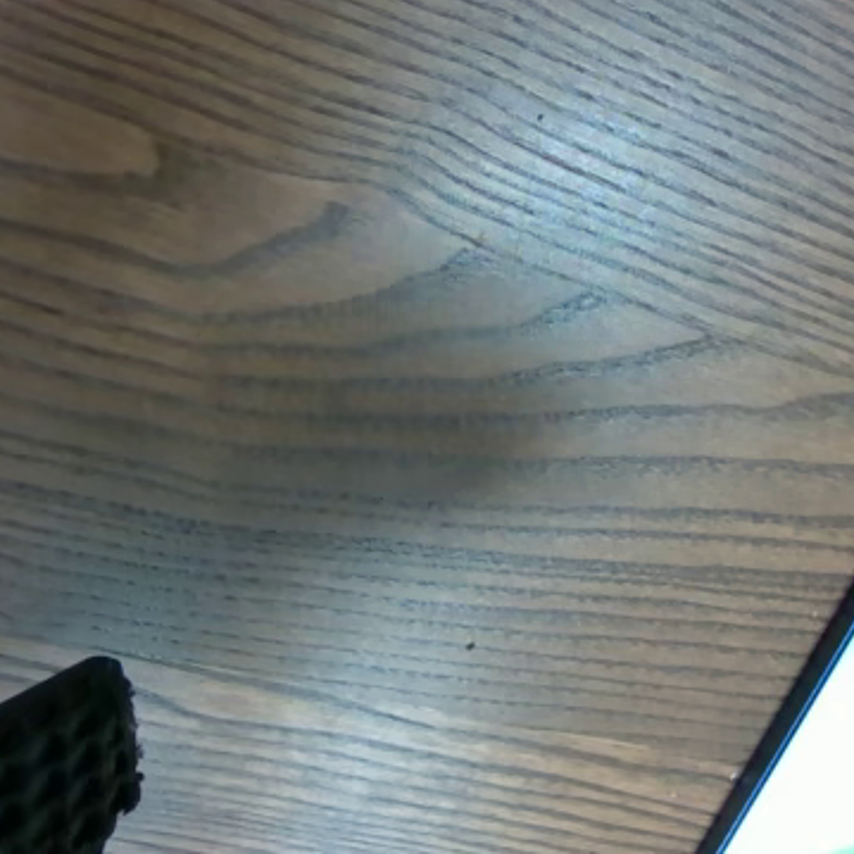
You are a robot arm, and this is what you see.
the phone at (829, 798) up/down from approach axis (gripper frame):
13.9 centimeters down
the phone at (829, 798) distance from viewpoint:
24.1 centimeters
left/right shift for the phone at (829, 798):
10.1 centimeters right
